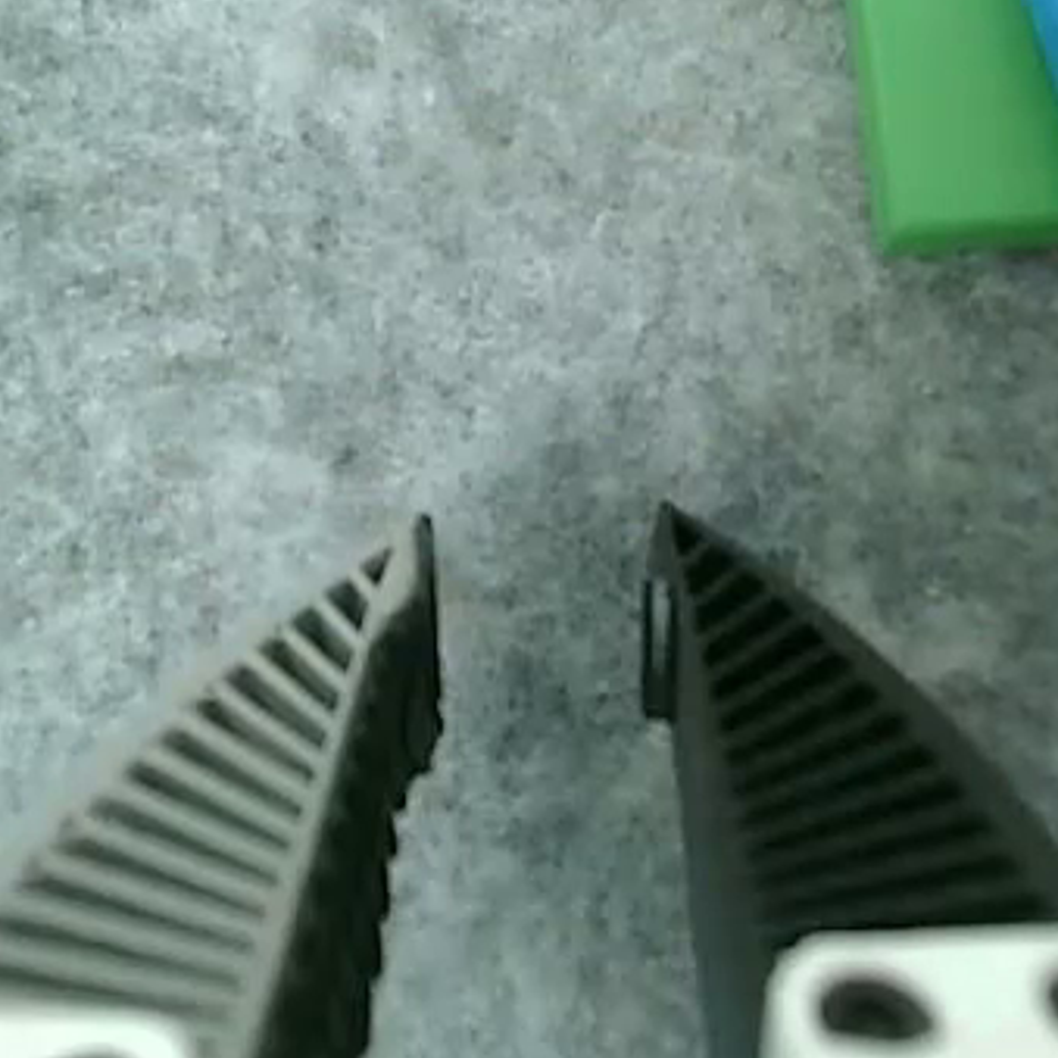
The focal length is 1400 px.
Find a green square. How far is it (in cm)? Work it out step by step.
Position in the image: (959, 85)
Edge pixels: (858, 102), (1050, 78)
Size in the image = √((1050 − 858)² + (102 − 78)²) = 193 px
Real size ≈ 1.9 cm
Distance from the camera = focal length × real size / size in the image = 1400 × 1.9 / 193 = 13.8 cm
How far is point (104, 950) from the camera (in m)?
0.084
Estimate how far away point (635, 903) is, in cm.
13.7
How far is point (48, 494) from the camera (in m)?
0.150
